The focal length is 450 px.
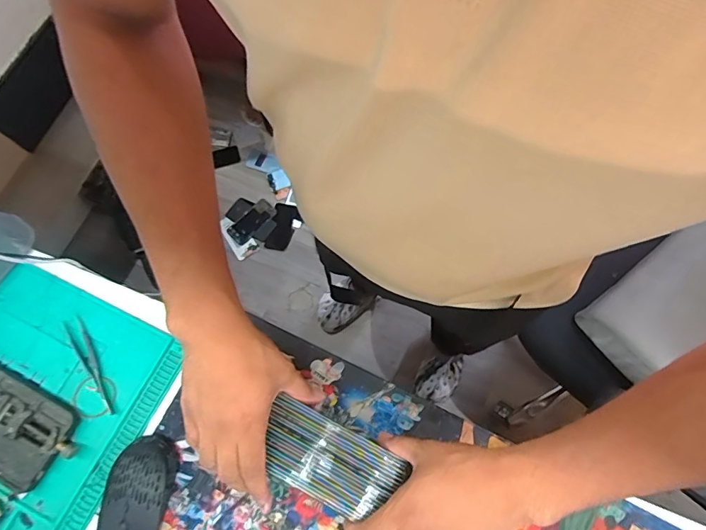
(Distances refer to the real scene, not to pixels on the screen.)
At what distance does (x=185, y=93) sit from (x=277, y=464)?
327 millimetres

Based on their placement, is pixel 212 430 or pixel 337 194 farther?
pixel 212 430

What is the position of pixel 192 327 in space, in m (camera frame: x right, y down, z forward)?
(-0.128, 0.050, 0.367)

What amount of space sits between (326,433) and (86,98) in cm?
32.6

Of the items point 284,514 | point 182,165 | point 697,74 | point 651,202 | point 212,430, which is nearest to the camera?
point 697,74

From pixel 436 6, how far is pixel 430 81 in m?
0.03

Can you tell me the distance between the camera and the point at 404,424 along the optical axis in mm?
482

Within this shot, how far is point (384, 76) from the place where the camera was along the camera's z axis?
179mm

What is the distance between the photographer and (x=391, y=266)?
336mm

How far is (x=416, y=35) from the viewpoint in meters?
0.16

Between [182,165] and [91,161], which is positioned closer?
[182,165]

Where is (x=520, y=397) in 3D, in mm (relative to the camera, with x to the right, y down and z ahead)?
(429, 338, 1106)

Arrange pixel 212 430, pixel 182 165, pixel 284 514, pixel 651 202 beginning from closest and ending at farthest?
pixel 651 202 → pixel 182 165 → pixel 212 430 → pixel 284 514

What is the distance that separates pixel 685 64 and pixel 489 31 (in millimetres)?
60

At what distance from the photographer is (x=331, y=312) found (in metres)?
1.25

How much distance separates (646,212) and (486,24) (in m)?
0.12

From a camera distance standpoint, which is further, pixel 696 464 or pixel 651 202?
pixel 696 464

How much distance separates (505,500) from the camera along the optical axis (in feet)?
1.06

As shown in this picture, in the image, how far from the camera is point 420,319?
49.18 inches

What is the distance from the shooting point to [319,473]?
0.41 meters

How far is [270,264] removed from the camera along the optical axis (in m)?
1.34

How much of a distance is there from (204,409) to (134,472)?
0.15 m

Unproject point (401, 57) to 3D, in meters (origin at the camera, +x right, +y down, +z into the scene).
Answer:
(0.019, -0.079, 0.168)
